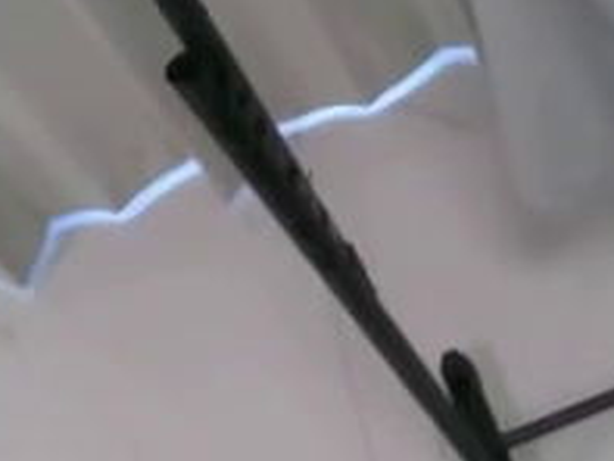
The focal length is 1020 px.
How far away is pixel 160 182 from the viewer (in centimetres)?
160.9

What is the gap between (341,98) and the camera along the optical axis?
155.3cm

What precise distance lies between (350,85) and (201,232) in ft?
1.037

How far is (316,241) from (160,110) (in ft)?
2.664

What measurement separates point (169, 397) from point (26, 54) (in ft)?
1.665

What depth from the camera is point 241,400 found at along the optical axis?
1.344 meters

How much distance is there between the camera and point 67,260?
1.627 meters

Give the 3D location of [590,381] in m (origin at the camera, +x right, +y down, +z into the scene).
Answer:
(0.324, 0.175, 1.172)

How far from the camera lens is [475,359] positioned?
1.247m

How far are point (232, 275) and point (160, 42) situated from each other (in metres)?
0.349

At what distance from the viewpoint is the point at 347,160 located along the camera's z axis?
151.5 cm

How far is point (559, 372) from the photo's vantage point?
1.195 metres

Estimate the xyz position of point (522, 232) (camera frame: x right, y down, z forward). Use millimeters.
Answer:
(276, 4, 1323)

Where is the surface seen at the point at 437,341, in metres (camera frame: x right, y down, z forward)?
(0.163, 0.141, 1.282)

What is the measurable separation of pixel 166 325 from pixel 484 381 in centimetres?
48.7

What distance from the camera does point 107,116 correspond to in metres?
1.479

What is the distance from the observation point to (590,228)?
1287 mm
